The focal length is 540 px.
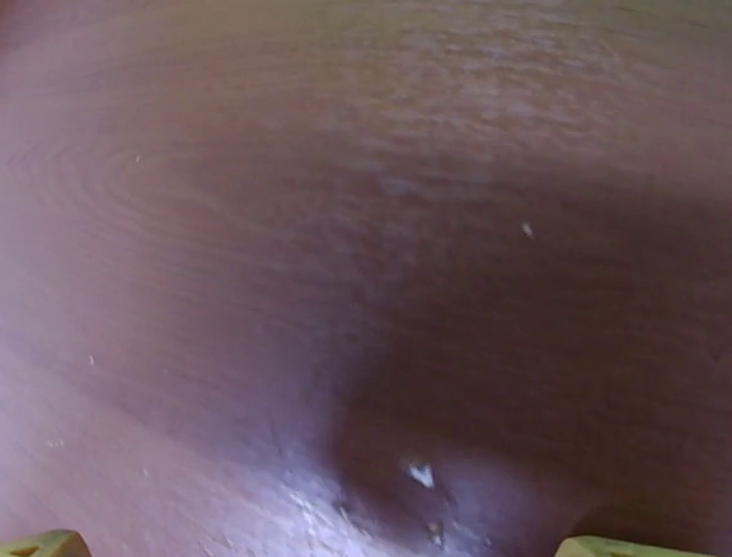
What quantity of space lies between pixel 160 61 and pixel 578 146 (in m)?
0.118

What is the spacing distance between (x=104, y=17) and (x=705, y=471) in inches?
8.57

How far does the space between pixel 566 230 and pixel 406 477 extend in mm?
58

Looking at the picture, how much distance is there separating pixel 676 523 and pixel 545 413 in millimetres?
36

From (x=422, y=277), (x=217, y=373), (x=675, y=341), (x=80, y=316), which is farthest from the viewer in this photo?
(x=80, y=316)

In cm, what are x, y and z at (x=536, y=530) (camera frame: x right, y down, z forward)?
(3.4, 4.9, 9.2)

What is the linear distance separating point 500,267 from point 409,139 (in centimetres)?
3.2

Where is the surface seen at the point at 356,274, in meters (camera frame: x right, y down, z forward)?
(-0.002, -0.001, 0.111)

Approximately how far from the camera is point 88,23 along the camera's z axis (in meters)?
0.162

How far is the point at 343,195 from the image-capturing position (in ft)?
0.370

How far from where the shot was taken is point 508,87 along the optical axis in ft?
0.323

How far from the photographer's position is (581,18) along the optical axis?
9.2 cm

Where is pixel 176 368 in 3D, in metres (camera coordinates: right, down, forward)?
(-0.049, 0.023, 0.131)

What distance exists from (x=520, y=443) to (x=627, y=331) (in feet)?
0.095

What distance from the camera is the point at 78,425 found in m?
0.151

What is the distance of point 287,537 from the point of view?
116 millimetres

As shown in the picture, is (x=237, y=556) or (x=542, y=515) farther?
(x=237, y=556)

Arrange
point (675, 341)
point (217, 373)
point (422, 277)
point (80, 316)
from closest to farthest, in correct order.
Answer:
point (675, 341)
point (422, 277)
point (217, 373)
point (80, 316)

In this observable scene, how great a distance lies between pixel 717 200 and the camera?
0.081 metres

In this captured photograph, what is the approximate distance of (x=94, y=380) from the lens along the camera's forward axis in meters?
0.147

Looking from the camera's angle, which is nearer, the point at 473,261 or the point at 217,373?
the point at 473,261

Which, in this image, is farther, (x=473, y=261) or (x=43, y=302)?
(x=43, y=302)

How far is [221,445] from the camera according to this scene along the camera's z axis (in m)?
0.124
